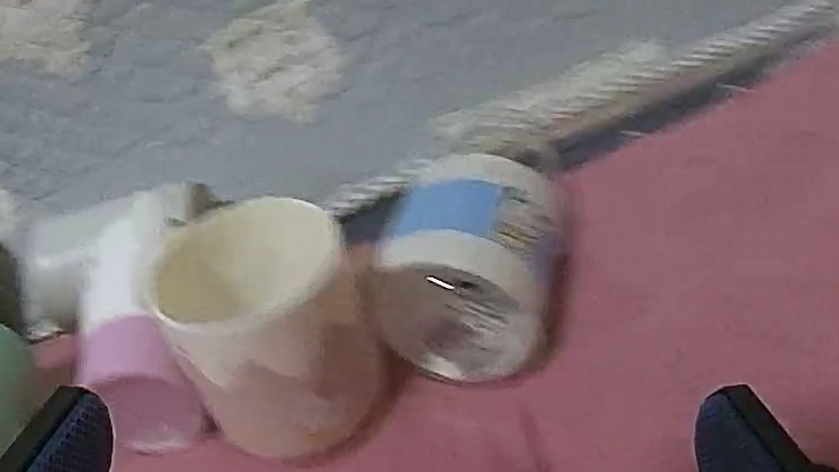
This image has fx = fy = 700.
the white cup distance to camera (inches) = 10.2
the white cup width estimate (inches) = 3.0
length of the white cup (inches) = 4.4
